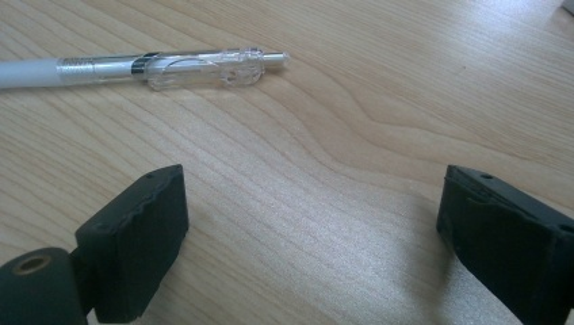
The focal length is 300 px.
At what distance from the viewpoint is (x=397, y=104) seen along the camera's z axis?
0.125m

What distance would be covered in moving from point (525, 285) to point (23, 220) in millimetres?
150

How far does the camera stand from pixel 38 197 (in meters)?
0.108

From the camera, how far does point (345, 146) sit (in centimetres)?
11.6

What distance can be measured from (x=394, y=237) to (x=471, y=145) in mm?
51

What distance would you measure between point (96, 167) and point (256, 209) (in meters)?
0.065

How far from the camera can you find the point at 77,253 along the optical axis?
5.7 cm

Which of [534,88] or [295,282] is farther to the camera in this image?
[534,88]

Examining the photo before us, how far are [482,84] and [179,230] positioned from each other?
5.42 inches

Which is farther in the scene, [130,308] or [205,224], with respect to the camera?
[205,224]

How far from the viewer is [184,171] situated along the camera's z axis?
0.368 ft

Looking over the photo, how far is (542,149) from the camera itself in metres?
0.115

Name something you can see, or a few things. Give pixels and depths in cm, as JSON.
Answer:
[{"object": "wooden desk", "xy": [352, 136], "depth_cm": 11.9}]

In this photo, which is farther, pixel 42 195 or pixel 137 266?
pixel 42 195

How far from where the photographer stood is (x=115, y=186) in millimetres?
110

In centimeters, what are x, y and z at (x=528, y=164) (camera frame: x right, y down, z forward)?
(9.3, 0.1, 11.2)

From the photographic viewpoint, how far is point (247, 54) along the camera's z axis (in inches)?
5.00

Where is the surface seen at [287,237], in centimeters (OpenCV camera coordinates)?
(0.0, 2.6, 10.1)
